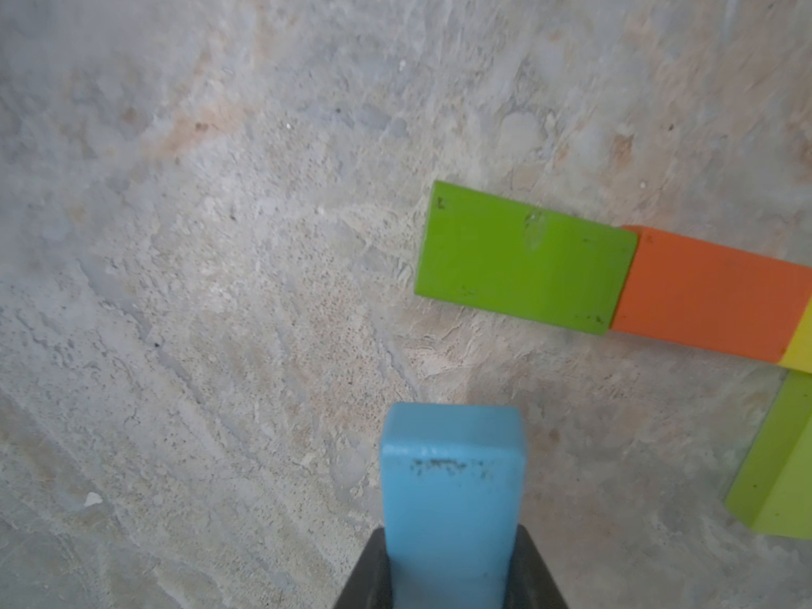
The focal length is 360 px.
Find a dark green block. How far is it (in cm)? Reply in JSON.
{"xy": [522, 257], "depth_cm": 10.6}
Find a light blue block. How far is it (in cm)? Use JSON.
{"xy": [449, 496], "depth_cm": 7.4}
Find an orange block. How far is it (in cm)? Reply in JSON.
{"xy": [715, 292], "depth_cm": 11.1}
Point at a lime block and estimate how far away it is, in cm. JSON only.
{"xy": [808, 458], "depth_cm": 13.6}
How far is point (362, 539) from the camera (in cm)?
14.8
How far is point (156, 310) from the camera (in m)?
0.117
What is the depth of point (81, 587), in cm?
14.6
